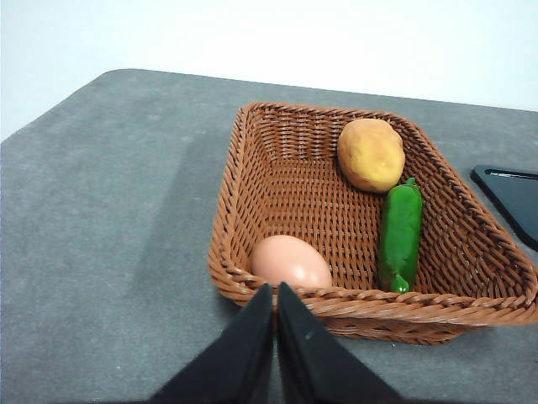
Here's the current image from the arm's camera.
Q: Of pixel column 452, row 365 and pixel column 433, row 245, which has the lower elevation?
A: pixel column 452, row 365
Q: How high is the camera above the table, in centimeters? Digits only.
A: 20.7
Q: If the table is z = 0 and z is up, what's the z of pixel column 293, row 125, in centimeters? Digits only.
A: 4.5
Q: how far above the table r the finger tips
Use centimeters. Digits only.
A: 11.5
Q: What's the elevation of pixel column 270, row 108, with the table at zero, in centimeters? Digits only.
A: 6.0
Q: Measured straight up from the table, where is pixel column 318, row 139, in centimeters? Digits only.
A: 3.2
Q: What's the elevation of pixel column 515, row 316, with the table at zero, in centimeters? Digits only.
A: 6.1
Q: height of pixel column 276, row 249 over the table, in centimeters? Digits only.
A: 4.7
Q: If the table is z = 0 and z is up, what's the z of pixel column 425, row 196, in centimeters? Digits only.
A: 4.0
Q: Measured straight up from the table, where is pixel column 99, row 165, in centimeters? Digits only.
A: 0.0
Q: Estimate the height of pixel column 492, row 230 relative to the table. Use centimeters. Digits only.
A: 6.4
